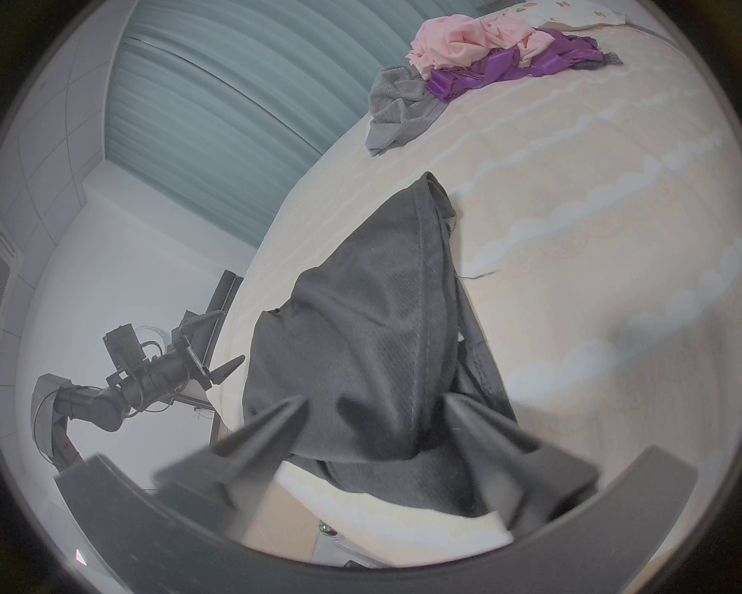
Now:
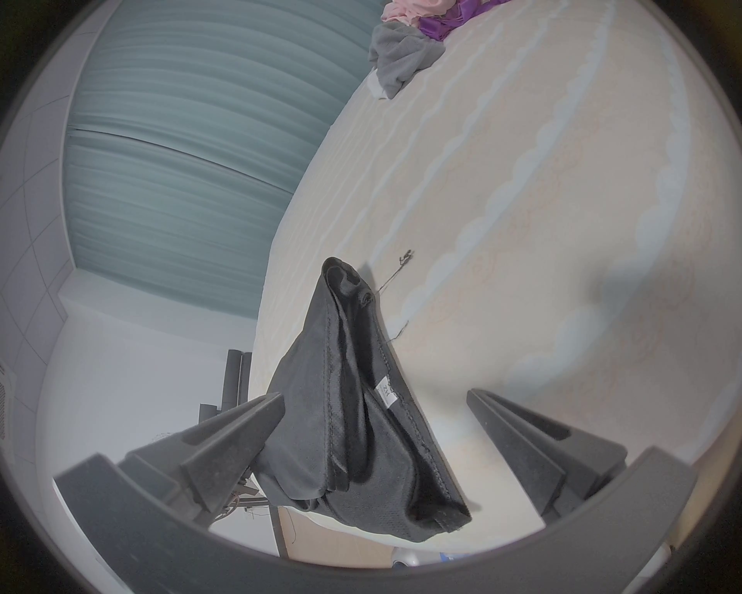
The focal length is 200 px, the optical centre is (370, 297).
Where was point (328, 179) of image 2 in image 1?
[317, 195]
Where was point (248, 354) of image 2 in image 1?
[240, 279]
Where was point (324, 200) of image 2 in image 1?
[303, 219]
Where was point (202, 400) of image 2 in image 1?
[188, 307]
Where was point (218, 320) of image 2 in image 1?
[223, 240]
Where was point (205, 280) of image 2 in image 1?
[221, 202]
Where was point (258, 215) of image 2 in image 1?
[285, 161]
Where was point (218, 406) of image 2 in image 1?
[201, 316]
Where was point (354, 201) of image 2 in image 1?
[298, 255]
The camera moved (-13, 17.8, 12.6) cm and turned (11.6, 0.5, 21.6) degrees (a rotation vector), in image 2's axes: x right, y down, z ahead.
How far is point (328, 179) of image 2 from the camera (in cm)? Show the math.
In image 1: (317, 195)
Lens distortion: too large to triangulate
Estimated depth ≈ 42.9 cm
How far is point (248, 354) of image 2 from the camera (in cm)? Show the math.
In image 1: (240, 279)
Lens distortion: too large to triangulate
Estimated depth ≈ 204.0 cm
